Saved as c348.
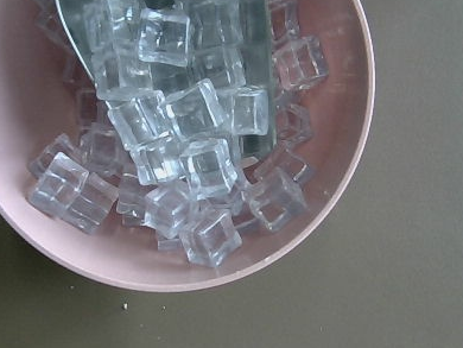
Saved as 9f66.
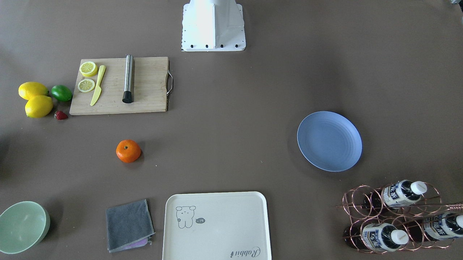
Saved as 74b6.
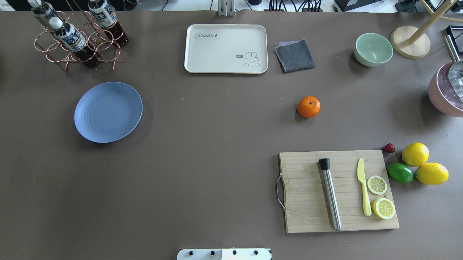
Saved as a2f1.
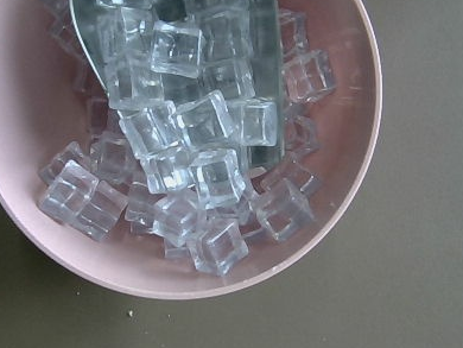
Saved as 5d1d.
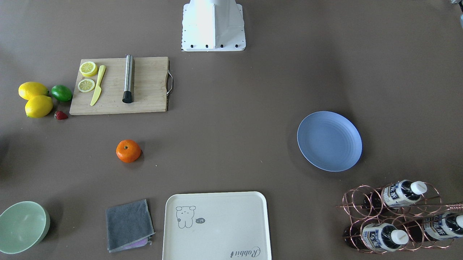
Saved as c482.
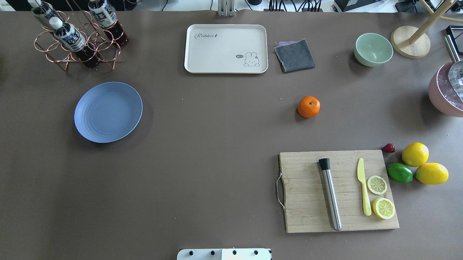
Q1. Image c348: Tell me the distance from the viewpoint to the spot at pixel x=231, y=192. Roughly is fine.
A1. Roughly 0.28 m from the viewpoint.

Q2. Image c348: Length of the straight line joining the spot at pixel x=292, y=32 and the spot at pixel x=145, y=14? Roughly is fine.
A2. Just about 0.09 m.

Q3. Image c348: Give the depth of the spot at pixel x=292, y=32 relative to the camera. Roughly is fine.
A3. The camera is 0.31 m from the spot at pixel x=292, y=32.

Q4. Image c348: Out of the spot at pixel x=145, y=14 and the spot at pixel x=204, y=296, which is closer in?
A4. The spot at pixel x=145, y=14 is closest.

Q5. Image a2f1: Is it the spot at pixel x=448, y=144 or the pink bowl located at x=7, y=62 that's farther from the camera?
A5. I think the spot at pixel x=448, y=144.

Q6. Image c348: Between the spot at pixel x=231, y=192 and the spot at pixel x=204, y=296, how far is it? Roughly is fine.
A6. They're about 0.11 m apart.

